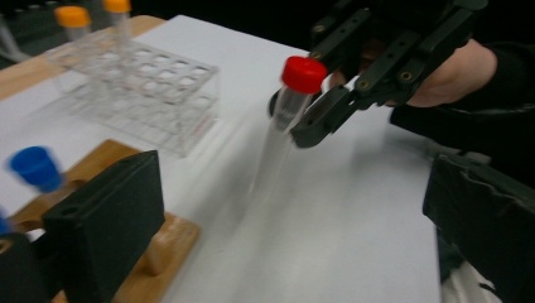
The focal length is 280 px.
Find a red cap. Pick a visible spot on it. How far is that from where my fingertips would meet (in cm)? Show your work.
Where the fingertips would meet: at (290, 170), depth: about 11.4 cm
Red cap: at (305, 71), depth: about 12.7 cm
Forward = object depth - fingertip depth = 12.7 - 11.4 = 1.3 cm
Right of the fingertips: about 0.8 cm
Down from the fingertips: about -4.5 cm
Total distance = sqrt(forward^2 + right^2 + down^2) = sqrt(1.3^2 + 0.8^2 + (-4.5)^2) = 4.8 cm
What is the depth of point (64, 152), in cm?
28.1
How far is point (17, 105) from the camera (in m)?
0.319
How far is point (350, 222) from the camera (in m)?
0.267
